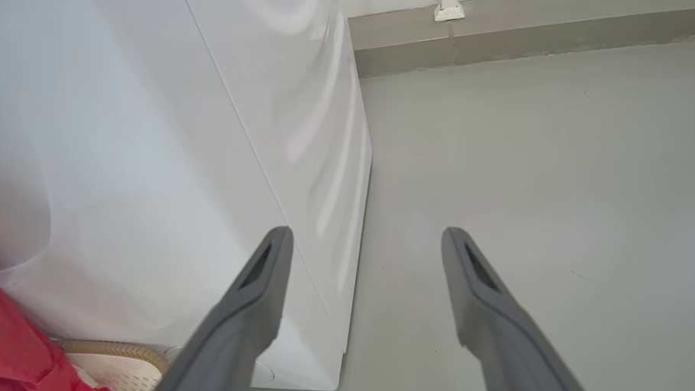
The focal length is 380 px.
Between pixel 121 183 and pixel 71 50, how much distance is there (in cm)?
7.7

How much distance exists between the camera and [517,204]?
21.71 inches

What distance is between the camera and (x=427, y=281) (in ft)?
1.64

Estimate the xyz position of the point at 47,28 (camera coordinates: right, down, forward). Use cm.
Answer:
(-11.8, -6.6, 14.3)

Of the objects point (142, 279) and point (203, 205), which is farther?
point (142, 279)

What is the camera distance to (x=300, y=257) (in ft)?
1.04

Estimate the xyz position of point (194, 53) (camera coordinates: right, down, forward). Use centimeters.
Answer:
(-7.5, -7.0, 18.3)

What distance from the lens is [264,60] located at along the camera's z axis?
0.26m

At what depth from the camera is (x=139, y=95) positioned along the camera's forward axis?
0.16 metres

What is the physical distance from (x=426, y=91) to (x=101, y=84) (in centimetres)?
73.5

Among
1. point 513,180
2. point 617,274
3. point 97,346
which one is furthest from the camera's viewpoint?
point 513,180

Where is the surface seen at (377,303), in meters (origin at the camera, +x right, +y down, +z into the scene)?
(0.040, 0.139, 0.495)

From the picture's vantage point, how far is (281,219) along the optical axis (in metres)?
0.28

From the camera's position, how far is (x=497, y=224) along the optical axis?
0.54m

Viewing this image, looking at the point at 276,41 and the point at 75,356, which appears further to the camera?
the point at 75,356

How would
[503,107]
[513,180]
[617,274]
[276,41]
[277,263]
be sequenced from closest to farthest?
[277,263]
[276,41]
[617,274]
[513,180]
[503,107]

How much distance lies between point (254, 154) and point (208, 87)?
0.189 feet

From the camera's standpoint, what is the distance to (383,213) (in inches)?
23.72

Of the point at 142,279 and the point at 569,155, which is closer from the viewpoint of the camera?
the point at 142,279

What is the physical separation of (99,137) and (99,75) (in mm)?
38

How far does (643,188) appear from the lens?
0.52m

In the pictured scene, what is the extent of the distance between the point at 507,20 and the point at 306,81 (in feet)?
2.33

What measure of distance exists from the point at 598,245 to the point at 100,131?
537 mm
